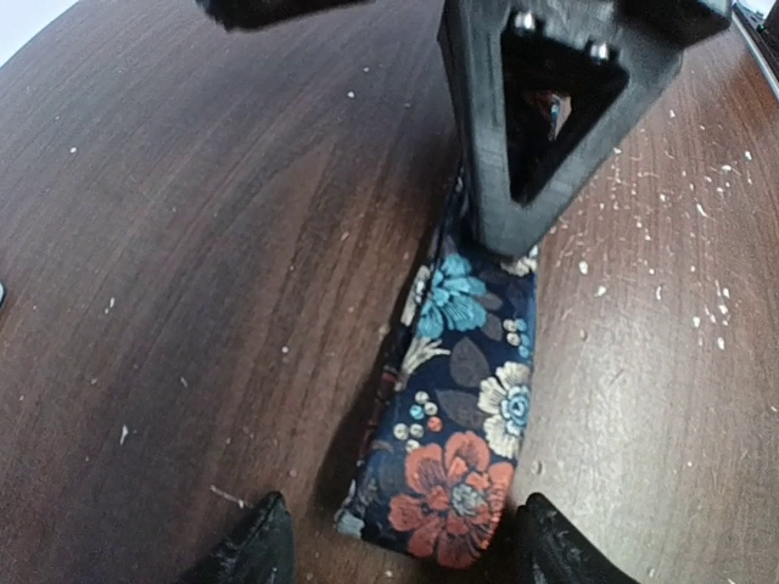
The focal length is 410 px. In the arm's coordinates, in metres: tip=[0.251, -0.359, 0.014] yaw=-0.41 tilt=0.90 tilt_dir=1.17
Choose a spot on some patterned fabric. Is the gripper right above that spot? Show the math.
Patterned fabric: pixel (429, 492)
Going straight down, the gripper lands at: (404, 516)
Gap right in the picture: about 0.005 m
Gap up in the picture: about 0.006 m
Picture right, in the arm's axes = (cos(yaw), sin(yaw)) = (cos(-0.41), sin(-0.41)) = (0.917, -0.399)
Picture up, in the arm's axes = (-sin(yaw), cos(yaw)) = (0.399, 0.917)
Move = gap right * picture right + gap up * picture up = 0.005 * (0.917, -0.399) + 0.006 * (0.399, 0.917) = (0.007, 0.004) m
New position = tip + move = (0.251, -0.359) + (0.007, 0.004) = (0.258, -0.355) m
Length of the move = sqrt(0.007^2 + 0.004^2) = 0.008 m
Lined up (within 0.02 m)? 0.008 < 0.02, so yes
